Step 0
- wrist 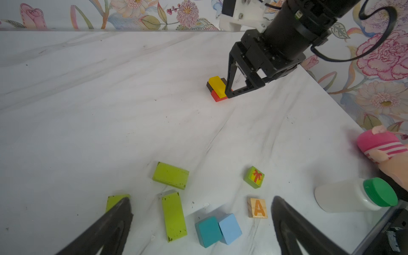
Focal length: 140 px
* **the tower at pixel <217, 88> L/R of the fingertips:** Right
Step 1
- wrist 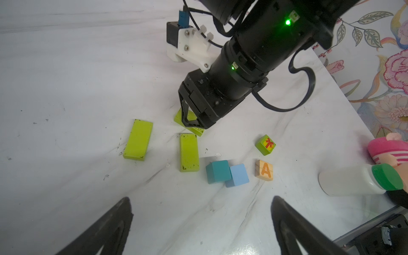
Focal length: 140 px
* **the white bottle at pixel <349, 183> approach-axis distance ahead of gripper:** 13 cm
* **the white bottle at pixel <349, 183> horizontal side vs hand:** Right
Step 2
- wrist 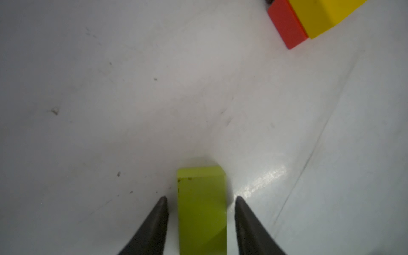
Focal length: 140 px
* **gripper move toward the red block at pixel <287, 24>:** Right by 6 cm, up by 10 cm and forward by 5 cm
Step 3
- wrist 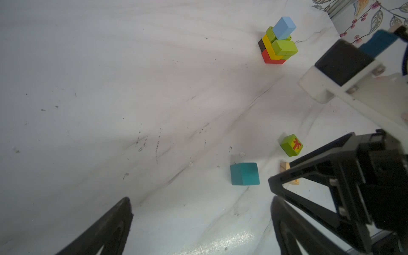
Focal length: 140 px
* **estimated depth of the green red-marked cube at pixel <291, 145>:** 27 cm
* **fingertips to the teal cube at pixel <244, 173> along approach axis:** 9 cm
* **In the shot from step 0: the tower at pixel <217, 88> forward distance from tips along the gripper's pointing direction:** 31 cm
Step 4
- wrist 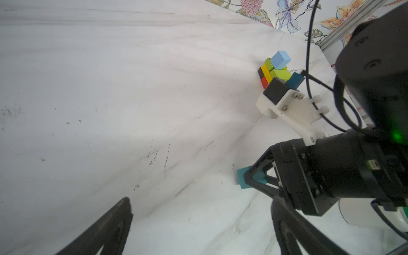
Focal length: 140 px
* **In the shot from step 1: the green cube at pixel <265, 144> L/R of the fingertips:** Right
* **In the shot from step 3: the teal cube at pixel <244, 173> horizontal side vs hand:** Right
